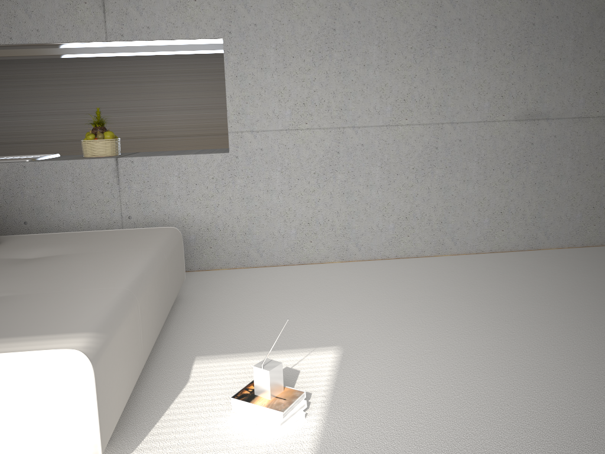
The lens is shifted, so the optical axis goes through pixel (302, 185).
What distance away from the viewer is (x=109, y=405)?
1939mm

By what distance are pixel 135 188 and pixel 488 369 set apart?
3.10 meters

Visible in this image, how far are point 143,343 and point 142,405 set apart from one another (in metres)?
0.28

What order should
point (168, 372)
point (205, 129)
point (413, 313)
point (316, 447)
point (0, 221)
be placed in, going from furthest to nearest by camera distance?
point (205, 129), point (0, 221), point (413, 313), point (168, 372), point (316, 447)

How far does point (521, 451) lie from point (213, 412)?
4.12 ft

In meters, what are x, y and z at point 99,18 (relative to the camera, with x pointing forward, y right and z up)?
(4.24, -1.65, 1.36)

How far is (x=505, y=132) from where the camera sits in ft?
15.2

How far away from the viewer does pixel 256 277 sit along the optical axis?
428 centimetres

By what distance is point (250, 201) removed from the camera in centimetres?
452

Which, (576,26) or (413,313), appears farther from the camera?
(576,26)

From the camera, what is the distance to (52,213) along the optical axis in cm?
439

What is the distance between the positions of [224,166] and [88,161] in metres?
1.13

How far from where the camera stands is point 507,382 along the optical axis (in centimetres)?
245

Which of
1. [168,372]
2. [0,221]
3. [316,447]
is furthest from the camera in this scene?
[0,221]

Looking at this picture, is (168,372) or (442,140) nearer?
(168,372)

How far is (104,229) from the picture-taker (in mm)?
4442

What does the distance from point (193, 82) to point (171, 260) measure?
18.0 ft

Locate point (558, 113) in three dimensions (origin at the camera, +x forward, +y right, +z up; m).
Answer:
(4.66, 2.28, 0.64)

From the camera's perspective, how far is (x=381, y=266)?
4.44 metres

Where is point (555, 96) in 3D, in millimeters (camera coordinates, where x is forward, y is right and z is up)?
(4635, 2247, 791)

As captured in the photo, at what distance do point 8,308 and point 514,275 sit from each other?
344cm

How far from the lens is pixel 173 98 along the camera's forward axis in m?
8.34

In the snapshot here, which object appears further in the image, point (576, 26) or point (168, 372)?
point (576, 26)
